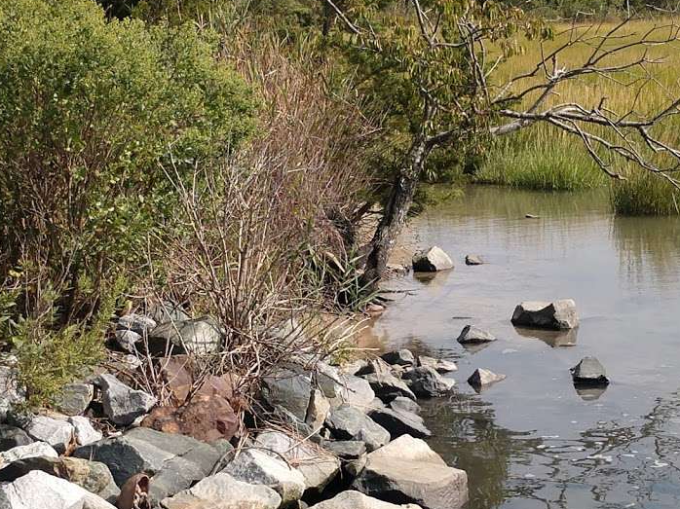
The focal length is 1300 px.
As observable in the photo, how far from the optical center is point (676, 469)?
6023 mm

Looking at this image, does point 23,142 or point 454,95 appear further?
point 454,95

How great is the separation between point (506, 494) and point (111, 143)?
257cm

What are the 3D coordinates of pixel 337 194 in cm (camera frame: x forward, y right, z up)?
(929, -2, 43)

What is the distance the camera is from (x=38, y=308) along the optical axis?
20.7ft

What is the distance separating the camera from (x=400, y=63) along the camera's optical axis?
914cm

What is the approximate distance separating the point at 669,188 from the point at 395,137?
458 centimetres

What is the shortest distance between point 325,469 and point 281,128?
3.15 meters

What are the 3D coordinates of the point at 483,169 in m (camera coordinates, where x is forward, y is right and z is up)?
(16.32, 1.81, 1.07)

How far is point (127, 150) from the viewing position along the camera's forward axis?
646cm

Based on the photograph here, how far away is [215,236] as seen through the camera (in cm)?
665

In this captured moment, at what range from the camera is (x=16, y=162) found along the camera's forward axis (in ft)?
21.4

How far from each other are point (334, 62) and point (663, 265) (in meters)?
3.32

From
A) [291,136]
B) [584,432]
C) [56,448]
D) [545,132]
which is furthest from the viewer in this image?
[545,132]

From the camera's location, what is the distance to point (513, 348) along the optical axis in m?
8.49

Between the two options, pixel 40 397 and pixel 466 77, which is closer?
pixel 40 397

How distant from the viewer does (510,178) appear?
1624cm

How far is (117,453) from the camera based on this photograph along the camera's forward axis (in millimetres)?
5546

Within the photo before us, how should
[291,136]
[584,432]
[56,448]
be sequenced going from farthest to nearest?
[291,136] → [584,432] → [56,448]

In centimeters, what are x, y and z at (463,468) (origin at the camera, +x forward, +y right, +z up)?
(625, 60, -104)

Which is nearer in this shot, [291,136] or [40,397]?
[40,397]

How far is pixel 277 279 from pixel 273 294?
1.76 ft

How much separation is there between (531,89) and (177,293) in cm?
297
